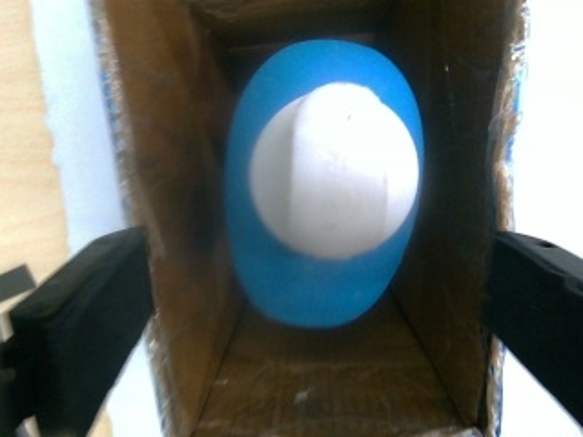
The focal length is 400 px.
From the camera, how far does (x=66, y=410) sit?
58mm

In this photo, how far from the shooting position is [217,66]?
20.7 centimetres

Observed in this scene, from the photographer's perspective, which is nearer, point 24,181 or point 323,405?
point 323,405

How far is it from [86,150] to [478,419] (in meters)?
0.277

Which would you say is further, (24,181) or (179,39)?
(24,181)

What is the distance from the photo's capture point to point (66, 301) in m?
0.062

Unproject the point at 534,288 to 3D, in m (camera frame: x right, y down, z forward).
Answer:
(0.047, 0.014, 0.078)

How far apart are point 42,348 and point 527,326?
0.087 m

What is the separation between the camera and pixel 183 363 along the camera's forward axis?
0.129 m

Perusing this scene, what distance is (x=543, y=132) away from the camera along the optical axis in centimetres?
26.1

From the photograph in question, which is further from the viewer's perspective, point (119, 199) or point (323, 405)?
point (119, 199)

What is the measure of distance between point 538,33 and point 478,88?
7.44 inches

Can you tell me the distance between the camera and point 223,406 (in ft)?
0.469

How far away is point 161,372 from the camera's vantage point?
11.7 cm

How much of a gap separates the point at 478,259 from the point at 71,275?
9.3cm

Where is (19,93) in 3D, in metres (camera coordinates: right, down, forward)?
(-0.199, -0.091, 0.280)

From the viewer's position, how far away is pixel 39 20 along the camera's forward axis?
263 millimetres

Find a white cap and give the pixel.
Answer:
[336, 173]

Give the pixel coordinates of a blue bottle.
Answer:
[317, 274]
